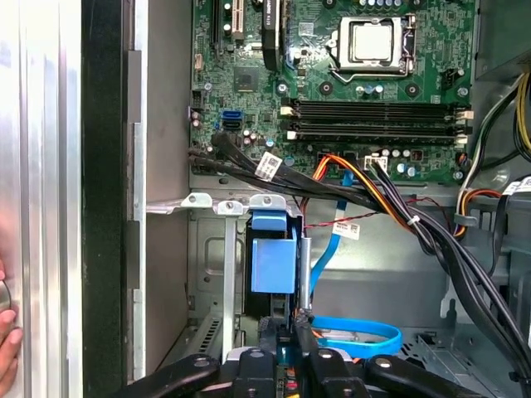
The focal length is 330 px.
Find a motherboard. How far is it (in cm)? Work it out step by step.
Position in the image: (362, 80)
Edges: (192, 86), (469, 92)
Size in the image = sqrt((469 - 192)^2 + (92 - 86)^2) = 277 px
True size: about 24.2 cm
Depth = focal length * true size / size in the image = 330 * 24.2 / 277 = 28.8 cm
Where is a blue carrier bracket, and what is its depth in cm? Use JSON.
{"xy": [387, 347], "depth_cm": 16.3}
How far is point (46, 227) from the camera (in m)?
0.327
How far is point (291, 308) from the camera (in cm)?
16.8
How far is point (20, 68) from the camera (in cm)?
31.8
